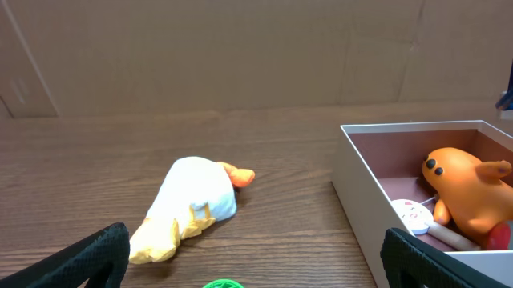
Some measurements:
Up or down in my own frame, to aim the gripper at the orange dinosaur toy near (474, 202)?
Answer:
It's down.
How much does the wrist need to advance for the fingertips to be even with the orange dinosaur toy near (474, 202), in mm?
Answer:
I'd say 150 mm.
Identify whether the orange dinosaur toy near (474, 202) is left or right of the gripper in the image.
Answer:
The orange dinosaur toy near (474, 202)? right.
